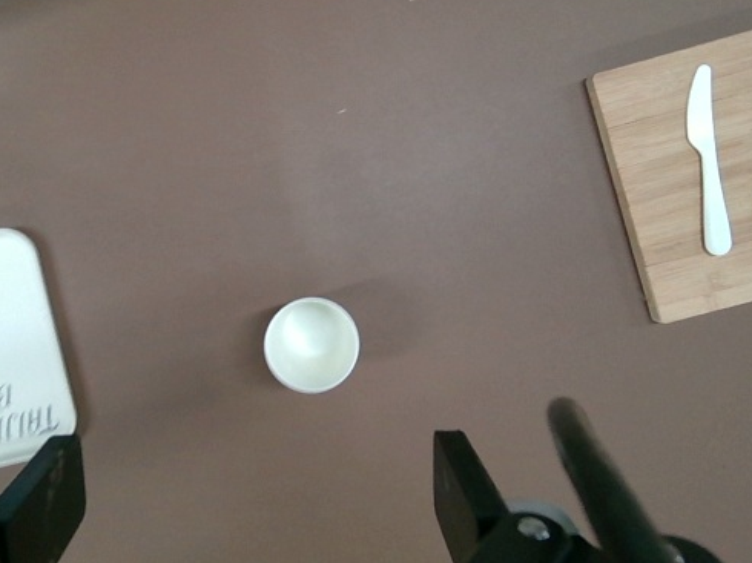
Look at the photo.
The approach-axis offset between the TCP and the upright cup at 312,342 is 33 cm.
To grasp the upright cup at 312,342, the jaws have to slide right.
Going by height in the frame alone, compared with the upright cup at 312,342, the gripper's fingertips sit lower.
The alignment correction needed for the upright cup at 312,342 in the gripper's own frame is 3 cm right and 8 cm down.
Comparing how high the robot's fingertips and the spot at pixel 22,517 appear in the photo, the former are higher.
